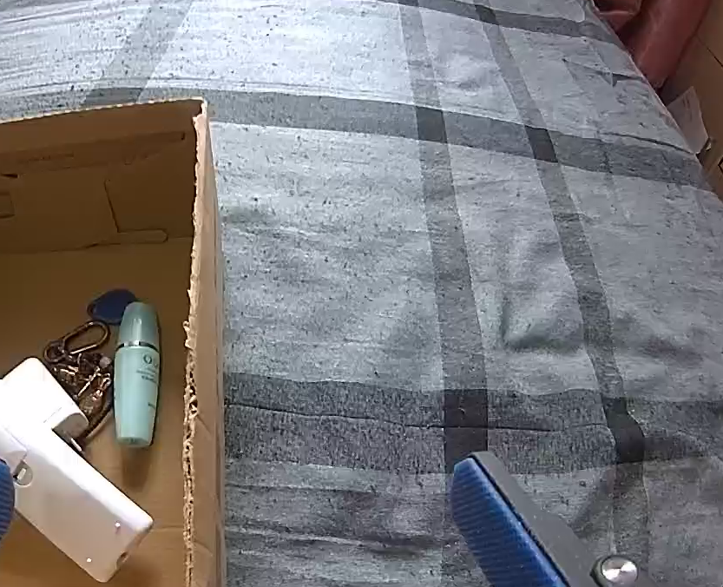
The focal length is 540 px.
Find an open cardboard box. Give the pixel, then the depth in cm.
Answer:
[198, 308], 20.5 cm

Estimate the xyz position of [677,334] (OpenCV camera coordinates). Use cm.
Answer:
(25.9, 3.0, 37.7)

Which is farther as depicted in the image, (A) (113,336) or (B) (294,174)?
(B) (294,174)

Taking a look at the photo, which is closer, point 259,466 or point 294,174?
point 259,466

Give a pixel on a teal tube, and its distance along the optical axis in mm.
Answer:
(134,373), 271 mm

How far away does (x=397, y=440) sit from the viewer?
30.1 cm

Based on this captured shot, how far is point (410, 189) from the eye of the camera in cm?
42.9

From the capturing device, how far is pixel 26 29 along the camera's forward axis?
53.6cm

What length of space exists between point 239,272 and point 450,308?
0.479ft

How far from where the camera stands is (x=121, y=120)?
27.4cm

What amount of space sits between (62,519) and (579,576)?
0.235m

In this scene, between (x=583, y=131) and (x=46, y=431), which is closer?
(x=46, y=431)

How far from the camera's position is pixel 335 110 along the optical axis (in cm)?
48.0

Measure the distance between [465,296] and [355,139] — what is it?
7.03 inches

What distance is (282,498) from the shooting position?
10.54 inches

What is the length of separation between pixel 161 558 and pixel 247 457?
74 millimetres

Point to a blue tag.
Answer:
(108, 306)

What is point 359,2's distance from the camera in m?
0.632

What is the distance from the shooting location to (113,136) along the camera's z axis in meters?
0.281

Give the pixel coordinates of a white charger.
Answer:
(45, 465)

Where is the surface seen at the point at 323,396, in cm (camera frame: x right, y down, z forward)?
(-2.1, 6.0, 30.9)
